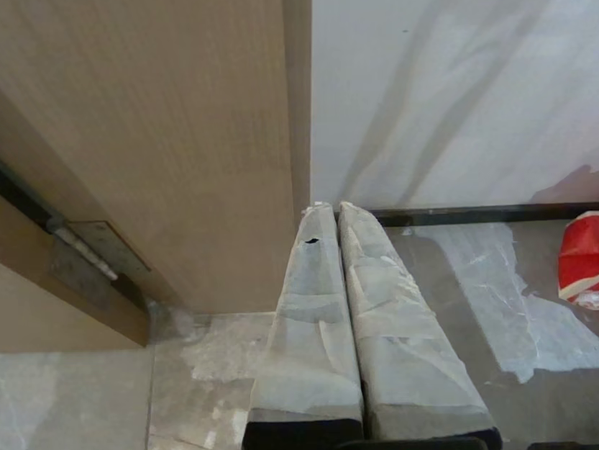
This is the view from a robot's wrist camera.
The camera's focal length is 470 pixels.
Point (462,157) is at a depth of 66.7 cm.
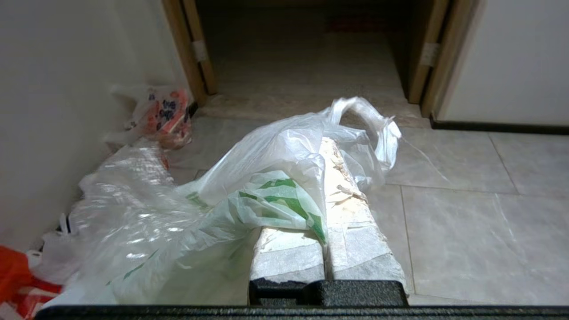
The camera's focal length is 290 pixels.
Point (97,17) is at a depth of 106.8 cm.
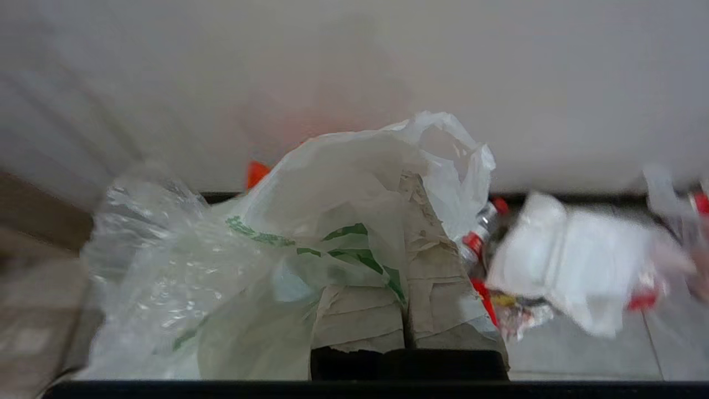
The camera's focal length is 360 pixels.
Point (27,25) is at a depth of 43.6 cm.
